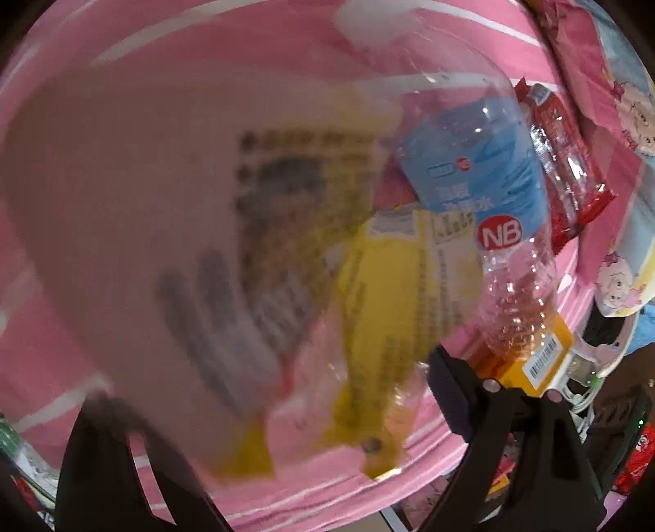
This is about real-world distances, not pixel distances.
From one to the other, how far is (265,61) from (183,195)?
68 mm

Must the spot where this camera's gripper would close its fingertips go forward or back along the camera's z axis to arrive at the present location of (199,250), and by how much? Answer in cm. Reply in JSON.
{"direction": "back", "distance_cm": 3.8}

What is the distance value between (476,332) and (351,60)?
7.96 inches

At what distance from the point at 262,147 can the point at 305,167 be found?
2.0 cm

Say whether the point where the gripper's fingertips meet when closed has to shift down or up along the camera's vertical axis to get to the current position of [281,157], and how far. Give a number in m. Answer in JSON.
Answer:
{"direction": "up", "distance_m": 0.079}

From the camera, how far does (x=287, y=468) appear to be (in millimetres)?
145

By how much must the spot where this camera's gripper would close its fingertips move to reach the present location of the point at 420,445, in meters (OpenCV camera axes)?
(0.099, 0.152, 0.071)

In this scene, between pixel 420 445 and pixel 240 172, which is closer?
pixel 240 172

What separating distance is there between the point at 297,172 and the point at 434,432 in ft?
0.874

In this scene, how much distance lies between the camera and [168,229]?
0.281 ft

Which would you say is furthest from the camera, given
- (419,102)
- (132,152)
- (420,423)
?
(420,423)

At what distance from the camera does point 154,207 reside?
8.1 centimetres

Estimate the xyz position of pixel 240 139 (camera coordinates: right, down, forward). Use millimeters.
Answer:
(-34, -50, 87)

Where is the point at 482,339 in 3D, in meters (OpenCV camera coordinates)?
(0.130, 0.060, 0.175)

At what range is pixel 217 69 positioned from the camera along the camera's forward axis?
7.4cm

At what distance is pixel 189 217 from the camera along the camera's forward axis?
0.288 feet

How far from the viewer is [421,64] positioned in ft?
0.340

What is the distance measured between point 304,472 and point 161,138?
236 millimetres

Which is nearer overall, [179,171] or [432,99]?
[179,171]

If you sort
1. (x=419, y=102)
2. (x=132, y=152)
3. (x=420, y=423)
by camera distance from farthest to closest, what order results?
(x=420, y=423) > (x=419, y=102) > (x=132, y=152)

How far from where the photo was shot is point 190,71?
69mm

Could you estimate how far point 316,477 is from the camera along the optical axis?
0.528 ft

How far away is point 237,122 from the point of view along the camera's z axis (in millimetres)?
84

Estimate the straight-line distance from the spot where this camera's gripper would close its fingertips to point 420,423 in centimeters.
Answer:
14.7

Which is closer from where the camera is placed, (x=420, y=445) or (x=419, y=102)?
(x=419, y=102)

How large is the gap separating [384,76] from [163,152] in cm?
10.9

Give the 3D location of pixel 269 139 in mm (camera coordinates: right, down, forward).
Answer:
(-23, -51, 90)
